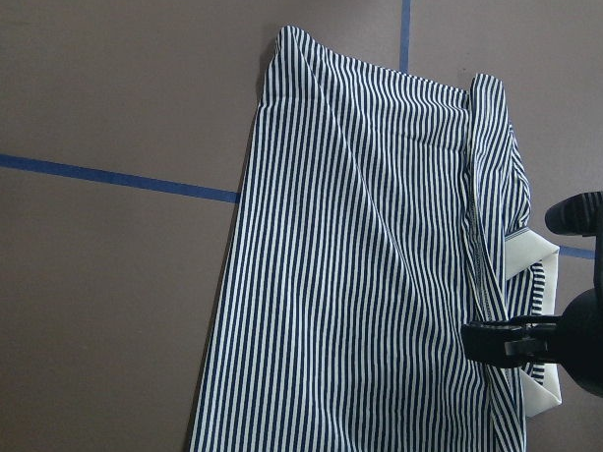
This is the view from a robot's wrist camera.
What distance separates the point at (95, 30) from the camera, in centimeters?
It's roughly 39.8 centimeters from the lens.
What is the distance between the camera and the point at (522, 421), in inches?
Its depth is about 16.9 inches.
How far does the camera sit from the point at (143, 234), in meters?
It's 0.379 meters away.
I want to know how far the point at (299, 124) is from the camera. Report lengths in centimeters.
That's 43.2 centimeters.
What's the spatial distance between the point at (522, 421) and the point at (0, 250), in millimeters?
I'd say 475 millimeters.
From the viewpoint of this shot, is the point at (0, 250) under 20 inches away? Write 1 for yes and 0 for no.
1
